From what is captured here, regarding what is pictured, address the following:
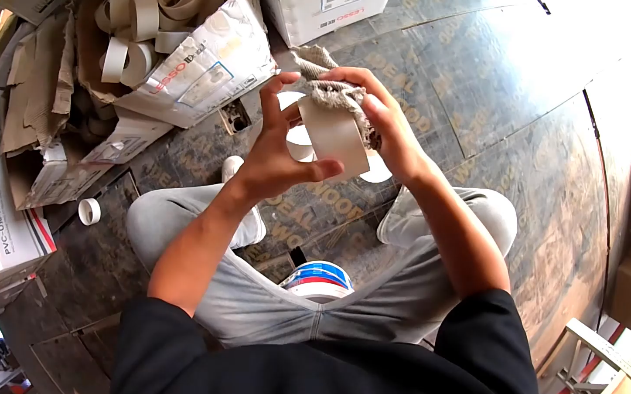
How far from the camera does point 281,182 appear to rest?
0.893ft

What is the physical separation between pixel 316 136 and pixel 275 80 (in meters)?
0.091

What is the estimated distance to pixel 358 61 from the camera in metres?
0.762

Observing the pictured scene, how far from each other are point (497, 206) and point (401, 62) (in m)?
0.613

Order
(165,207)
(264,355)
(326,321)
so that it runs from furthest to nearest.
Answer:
(326,321) → (165,207) → (264,355)

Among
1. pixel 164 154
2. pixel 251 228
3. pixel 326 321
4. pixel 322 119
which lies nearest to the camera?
pixel 322 119

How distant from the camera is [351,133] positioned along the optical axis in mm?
254

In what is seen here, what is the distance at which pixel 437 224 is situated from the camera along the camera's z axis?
306 mm

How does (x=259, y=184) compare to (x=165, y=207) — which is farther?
(x=165, y=207)

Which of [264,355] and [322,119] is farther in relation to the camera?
[264,355]

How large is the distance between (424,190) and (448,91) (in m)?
0.671

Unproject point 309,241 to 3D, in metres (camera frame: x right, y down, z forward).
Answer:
(-0.020, 0.141, 0.836)

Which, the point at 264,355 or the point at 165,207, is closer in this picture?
the point at 264,355

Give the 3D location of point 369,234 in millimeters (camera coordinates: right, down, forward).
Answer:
(171, 118, 834)

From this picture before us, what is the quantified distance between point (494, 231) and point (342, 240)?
1.757 feet

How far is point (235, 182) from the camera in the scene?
297mm

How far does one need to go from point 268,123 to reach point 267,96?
32 millimetres

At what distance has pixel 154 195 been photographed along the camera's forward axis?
370 millimetres

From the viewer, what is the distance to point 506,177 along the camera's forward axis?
2.622ft

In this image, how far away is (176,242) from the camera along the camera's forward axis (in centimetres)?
30.9

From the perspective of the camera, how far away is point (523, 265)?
2.693 feet

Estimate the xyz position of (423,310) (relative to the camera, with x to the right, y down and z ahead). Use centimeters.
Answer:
(18.5, 19.3, 40.0)

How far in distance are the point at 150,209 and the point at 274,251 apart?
53.4cm
